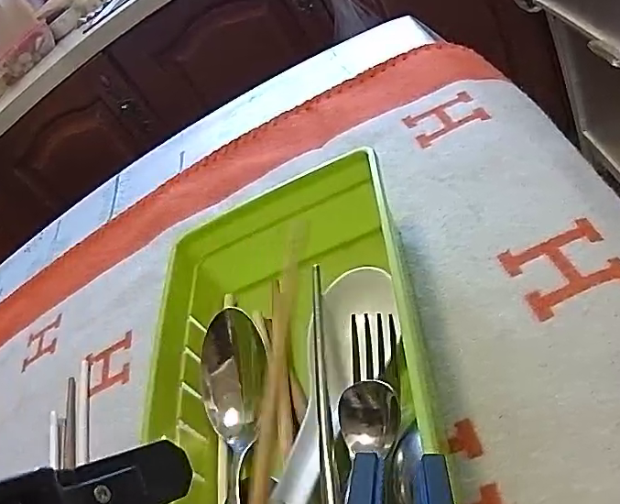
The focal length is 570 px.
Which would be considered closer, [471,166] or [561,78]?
[471,166]

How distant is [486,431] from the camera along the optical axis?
0.191 meters

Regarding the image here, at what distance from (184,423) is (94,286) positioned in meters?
0.236

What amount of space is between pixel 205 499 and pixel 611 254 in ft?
0.663

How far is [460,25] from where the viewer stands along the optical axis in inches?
38.48

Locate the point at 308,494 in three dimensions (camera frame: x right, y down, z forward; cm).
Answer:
(-0.2, 8.5, 18.6)

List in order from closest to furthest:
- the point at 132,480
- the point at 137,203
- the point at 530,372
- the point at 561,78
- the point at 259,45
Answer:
the point at 132,480 < the point at 530,372 < the point at 137,203 < the point at 259,45 < the point at 561,78

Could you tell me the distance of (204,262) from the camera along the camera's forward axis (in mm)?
308

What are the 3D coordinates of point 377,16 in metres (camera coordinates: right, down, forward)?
(0.108, -0.429, 0.949)

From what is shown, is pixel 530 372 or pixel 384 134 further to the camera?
pixel 384 134

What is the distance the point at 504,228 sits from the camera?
0.835ft

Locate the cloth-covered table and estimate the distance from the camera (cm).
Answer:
[600,366], 18.4 cm

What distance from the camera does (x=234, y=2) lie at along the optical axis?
915 millimetres

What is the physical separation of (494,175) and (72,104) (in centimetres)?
91.9

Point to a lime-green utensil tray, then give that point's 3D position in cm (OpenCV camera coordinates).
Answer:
(280, 230), at (-1.6, -1.1, 29.8)

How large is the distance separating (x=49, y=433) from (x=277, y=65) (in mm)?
811

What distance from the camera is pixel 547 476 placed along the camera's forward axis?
0.548ft

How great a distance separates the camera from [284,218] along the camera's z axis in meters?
0.294

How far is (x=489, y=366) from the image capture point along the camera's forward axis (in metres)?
0.209
